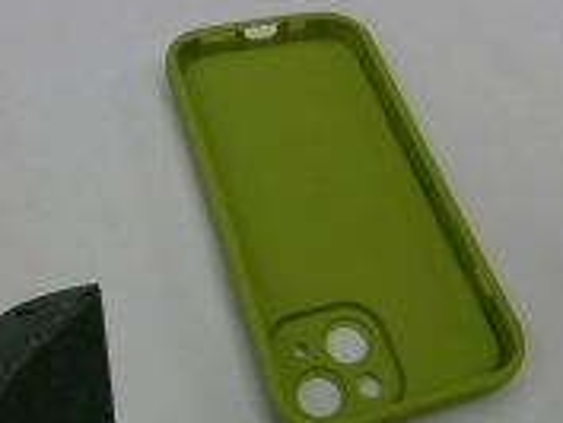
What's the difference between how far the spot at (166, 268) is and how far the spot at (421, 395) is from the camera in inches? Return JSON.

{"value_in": 1.1}

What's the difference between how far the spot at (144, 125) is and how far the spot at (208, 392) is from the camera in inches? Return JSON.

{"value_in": 2.1}

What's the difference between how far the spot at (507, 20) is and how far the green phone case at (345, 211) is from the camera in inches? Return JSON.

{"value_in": 2.6}

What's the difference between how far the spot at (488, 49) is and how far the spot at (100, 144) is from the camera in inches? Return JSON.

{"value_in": 1.7}

